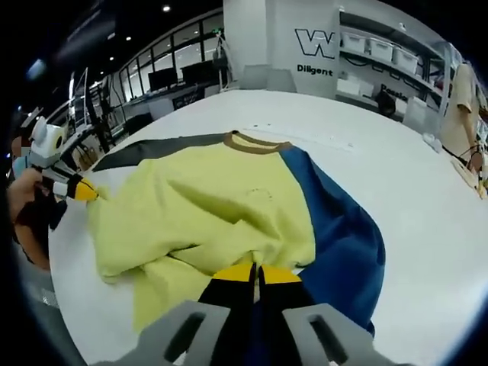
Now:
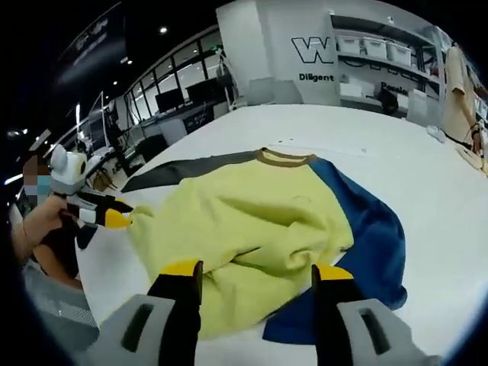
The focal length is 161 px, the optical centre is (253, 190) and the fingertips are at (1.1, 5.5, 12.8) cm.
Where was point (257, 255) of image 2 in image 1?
[194, 253]
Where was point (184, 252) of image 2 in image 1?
[126, 240]
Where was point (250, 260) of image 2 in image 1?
[186, 258]
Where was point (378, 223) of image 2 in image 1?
[353, 236]
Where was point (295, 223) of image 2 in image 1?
[243, 220]
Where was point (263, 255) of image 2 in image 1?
[201, 254]
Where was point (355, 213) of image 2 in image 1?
[325, 218]
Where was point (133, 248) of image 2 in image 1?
[89, 231]
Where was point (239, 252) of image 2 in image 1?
[175, 248]
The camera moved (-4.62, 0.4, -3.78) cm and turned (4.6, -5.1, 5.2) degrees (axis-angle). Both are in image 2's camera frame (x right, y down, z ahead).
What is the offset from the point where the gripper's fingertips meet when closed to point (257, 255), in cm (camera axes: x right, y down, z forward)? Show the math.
In image 1: (194, 253)
Lens distortion: too large to triangulate
Estimated depth: about 15.9 cm
Right of the camera: about 0.4 cm
Down from the camera: about 6.7 cm
From the fingertips = (right, down, depth) - fingertips = (0.4, 6.7, 15.9) - (1.1, 5.5, 12.8) = (-0.7, 1.2, 3.1) cm
Is that point where the fingertips would close? no
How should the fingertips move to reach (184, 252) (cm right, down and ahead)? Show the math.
In image 1: (126, 240)
Lens distortion: too large to triangulate
Estimated depth: about 19.8 cm
Right of the camera: about -9.5 cm
Down from the camera: about 8.6 cm
From the fingertips = (right, down, depth) - fingertips = (-9.5, 8.6, 19.8) - (1.1, 5.5, 12.8) = (-10.6, 3.1, 7.0) cm
Is that point where the fingertips would close? no
